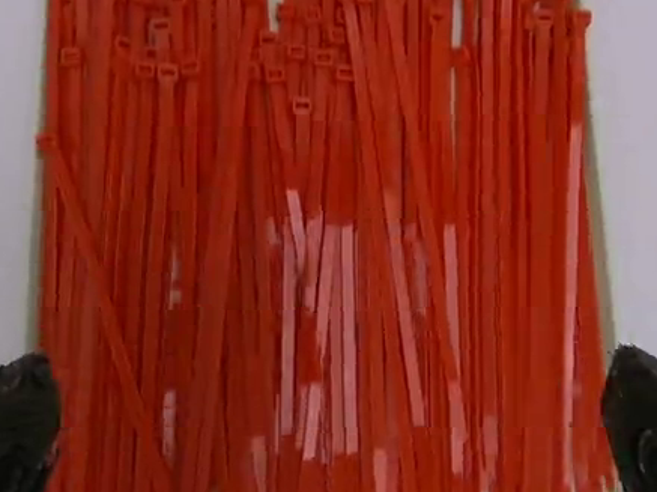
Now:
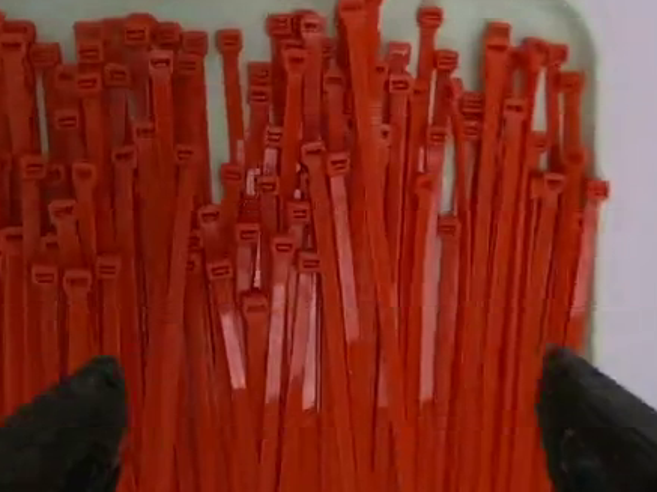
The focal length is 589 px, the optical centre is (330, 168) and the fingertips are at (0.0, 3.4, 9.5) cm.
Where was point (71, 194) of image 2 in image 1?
[167, 14]
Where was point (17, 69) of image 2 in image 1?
out of view
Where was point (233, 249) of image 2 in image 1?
[285, 63]
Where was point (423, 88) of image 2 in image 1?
out of view
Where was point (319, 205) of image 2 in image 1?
[351, 29]
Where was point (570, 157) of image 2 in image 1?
out of view
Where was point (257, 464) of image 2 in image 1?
[303, 236]
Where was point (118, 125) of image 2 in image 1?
out of view
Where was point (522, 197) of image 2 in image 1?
[518, 29]
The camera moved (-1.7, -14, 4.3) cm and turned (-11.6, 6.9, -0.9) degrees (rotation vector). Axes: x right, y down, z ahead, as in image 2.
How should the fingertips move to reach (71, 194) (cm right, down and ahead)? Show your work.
Match in image 1: (167, 14)
Lens distortion: small
Without the rotation = (167, 14) rotated by (11.6, -6.9, 0.9) degrees = (74, -137)
Parallax in y = -137 - 194 = -331 px
Pixels from centre = -137 - 168 = -305 px
Depth = (focal length × move down - pixels from centre × move ahead) / parallax = (589 × (-14) - (-305) × 4.3) / (-331) = (-8246 - (-1311.5)) / (-331) = -6934.5 / (-331) = 21.0 cm
Right of the camera = (x - centre x) × depth / focal length = (71 - 330) × 21.0 / 589 = -9.2 cm
Down from the camera = (y - centre y) × depth / focal length = (194 - 168) × 21.0 / 589 = 0.9 cm
Offset = (right, down, depth) - fingertips = (-9.2, 0.9, 21.0) - (0.0, 3.4, 9.5) = (-9.2, -2.5, 11.5) cm
Between the fingers? no
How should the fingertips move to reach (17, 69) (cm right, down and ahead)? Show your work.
Match in image 1: out of view, so can't triangulate
Depth by eye ≈ 20.6 cm
Right of the camera ≈ -11.1 cm
Down from the camera ≈ -3.5 cm
Offset = (right, down, depth) - fingertips = (-11.1, -3.5, 20.6) - (0.0, 3.4, 9.5) = (-11.1, -6.9, 11.1) cm
Between the fingers? no
